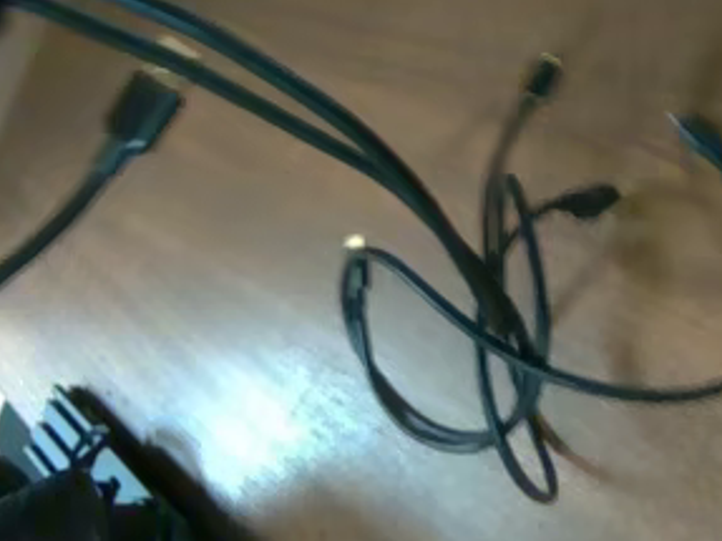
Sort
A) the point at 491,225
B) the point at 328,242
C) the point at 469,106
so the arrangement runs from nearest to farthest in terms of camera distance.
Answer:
1. the point at 491,225
2. the point at 469,106
3. the point at 328,242

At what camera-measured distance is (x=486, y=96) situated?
50.0 centimetres

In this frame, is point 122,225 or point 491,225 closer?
point 491,225

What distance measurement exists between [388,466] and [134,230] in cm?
35.8

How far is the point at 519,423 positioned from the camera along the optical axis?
43.2 centimetres

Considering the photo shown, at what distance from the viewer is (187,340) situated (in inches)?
25.62

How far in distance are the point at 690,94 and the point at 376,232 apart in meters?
0.222

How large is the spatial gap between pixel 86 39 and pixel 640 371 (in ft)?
2.334

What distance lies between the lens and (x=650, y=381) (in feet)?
1.264

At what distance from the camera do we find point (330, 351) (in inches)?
21.33

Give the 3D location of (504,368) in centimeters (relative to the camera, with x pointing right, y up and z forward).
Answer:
(7.9, -5.4, 44.6)

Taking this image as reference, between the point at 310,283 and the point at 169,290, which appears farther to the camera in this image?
the point at 169,290

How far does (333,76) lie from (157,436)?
29.6 cm

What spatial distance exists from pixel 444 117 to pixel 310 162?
0.121m

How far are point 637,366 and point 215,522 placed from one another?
1.054ft

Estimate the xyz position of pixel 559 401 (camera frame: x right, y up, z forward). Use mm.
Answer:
(103, -68, 418)

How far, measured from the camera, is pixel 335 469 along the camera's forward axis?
20.35 inches

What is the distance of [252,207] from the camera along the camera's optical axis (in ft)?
2.080

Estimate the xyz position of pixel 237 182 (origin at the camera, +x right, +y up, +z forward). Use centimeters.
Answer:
(-9.2, 6.9, 65.4)

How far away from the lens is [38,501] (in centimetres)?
9.2

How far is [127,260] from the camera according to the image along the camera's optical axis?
0.733 m

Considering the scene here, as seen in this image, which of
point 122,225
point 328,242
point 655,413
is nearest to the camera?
point 655,413

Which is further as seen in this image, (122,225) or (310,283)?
(122,225)
